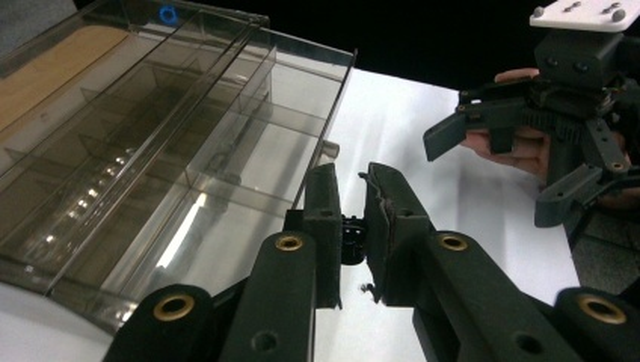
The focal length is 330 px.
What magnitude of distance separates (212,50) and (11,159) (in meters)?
0.160

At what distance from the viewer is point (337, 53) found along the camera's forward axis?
0.262 meters

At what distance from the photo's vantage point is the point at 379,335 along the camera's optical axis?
21.9cm

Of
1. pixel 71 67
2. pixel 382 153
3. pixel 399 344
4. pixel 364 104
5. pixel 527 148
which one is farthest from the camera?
pixel 364 104

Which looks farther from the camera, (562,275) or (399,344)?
(562,275)

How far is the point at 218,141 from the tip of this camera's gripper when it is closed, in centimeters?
13.3

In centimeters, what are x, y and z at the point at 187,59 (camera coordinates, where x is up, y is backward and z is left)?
(9.4, -25.3, 10.2)

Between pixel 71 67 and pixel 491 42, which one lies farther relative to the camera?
pixel 491 42

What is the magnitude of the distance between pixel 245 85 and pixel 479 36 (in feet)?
2.665

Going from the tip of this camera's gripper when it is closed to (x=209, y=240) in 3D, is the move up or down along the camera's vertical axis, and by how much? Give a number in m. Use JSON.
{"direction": "down", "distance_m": 0.038}

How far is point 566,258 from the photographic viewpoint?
10.64 inches

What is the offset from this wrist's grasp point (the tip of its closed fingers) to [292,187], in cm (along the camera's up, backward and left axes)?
(0.2, -17.5, 3.4)

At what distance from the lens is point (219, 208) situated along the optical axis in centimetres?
26.3

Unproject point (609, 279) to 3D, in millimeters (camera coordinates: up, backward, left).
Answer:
(-279, -920, -817)

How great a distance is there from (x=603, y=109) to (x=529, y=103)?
0.045 meters

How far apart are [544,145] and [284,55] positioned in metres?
0.228

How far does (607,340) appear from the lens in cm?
5.1

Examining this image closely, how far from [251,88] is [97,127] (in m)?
0.104

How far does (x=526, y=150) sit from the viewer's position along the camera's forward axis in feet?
0.904

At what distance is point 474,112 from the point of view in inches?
10.03

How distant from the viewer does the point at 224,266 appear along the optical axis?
9.37 inches

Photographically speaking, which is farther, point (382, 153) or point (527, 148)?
point (382, 153)

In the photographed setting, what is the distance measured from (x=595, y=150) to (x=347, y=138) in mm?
198

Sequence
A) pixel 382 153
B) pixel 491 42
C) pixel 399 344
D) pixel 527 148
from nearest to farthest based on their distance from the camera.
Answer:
pixel 399 344
pixel 527 148
pixel 382 153
pixel 491 42

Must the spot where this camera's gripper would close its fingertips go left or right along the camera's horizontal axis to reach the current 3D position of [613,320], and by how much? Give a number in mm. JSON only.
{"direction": "right", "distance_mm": 39}

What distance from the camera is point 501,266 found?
0.260 metres

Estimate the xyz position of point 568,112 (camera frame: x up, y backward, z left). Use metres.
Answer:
(0.046, -0.218, -0.166)
